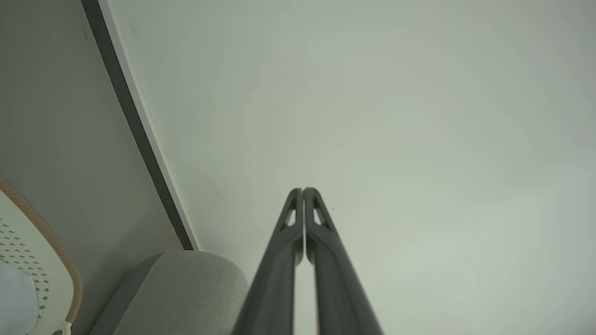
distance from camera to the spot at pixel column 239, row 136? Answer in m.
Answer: 0.675 meters.
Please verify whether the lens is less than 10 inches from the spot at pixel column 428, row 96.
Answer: No.
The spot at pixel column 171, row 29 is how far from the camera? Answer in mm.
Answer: 537 millimeters.
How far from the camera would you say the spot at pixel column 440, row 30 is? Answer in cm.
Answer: 51.7 centimeters.
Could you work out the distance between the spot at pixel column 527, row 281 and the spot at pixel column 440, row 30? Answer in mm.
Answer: 1215 millimeters.
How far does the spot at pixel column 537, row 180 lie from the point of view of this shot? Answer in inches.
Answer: 27.7 inches.
